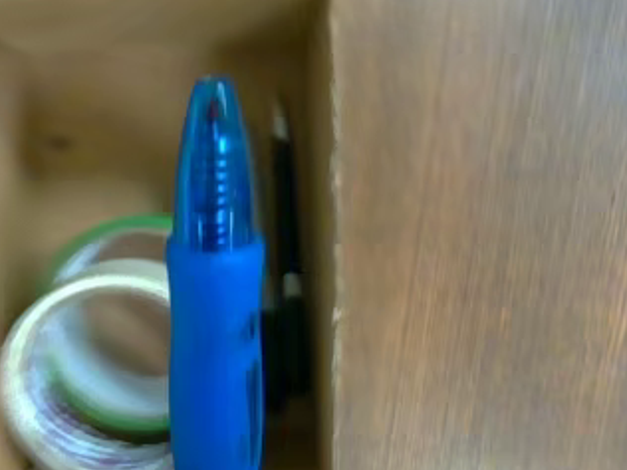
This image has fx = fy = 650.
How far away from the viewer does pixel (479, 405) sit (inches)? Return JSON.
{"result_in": 12.7}
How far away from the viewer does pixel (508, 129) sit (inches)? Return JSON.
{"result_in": 12.3}
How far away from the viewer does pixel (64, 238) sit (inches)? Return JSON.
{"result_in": 11.7}
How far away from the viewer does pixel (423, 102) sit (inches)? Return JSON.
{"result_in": 12.1}
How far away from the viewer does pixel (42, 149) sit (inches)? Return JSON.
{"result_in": 11.5}
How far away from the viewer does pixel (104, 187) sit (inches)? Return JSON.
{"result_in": 11.7}
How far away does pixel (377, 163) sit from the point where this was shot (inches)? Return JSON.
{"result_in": 12.1}
